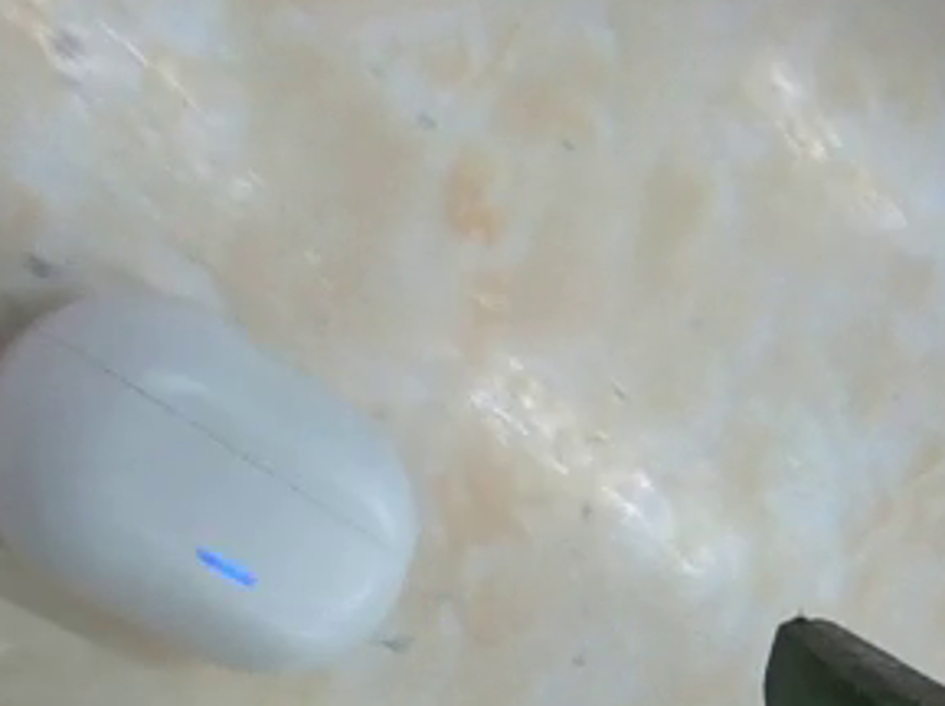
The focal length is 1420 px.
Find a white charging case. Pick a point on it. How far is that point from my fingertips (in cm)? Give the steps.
Where the fingertips would meet: pixel (350, 658), depth ≈ 14.9 cm
White charging case: pixel (197, 488), depth ≈ 17.7 cm
Forward = object depth − fingertip depth = 17.7 − 14.9 = 2.8 cm
Right of the fingertips ≈ -1.9 cm
Down from the fingertips ≈ -1.7 cm
Total distance = √(forward² + right² + down²) = √(2.8² + (-1.9)² + (-1.7)²) = 3.8 cm
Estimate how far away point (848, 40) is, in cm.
27.5
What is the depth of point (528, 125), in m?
0.228
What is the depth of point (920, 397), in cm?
31.6
